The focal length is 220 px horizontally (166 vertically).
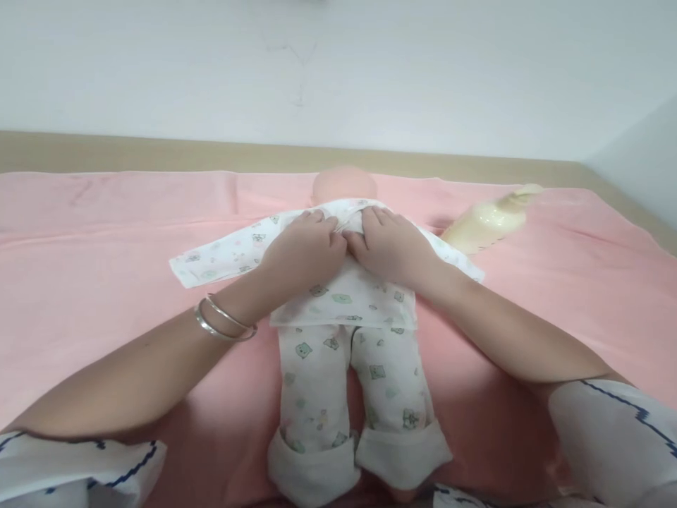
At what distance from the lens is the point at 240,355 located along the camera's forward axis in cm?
27.0

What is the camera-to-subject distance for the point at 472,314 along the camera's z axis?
0.23 metres

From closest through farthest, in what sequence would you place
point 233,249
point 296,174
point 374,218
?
point 374,218 < point 233,249 < point 296,174

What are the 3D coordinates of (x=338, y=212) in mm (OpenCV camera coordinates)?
(0, -74, 303)

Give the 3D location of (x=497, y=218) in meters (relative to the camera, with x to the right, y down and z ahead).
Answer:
(0.209, -0.062, 0.284)

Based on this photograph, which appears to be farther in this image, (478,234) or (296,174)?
(296,174)

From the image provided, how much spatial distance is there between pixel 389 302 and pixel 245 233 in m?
0.23

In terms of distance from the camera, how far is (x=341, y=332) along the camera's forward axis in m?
0.27

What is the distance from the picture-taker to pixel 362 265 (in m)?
0.26

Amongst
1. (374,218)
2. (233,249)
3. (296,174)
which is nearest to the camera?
(374,218)

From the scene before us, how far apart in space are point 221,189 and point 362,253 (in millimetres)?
349

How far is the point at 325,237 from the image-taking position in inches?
8.98

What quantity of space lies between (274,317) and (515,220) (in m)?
0.34

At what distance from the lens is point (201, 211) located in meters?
0.41

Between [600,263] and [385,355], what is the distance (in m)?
0.49

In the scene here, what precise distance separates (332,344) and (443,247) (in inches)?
9.08

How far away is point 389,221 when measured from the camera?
0.28m

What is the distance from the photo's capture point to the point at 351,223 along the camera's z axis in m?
0.28

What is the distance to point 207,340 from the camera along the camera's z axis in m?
0.20

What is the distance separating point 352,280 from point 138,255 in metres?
0.33

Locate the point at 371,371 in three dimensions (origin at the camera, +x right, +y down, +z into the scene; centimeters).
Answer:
(3.5, 16.6, 23.9)
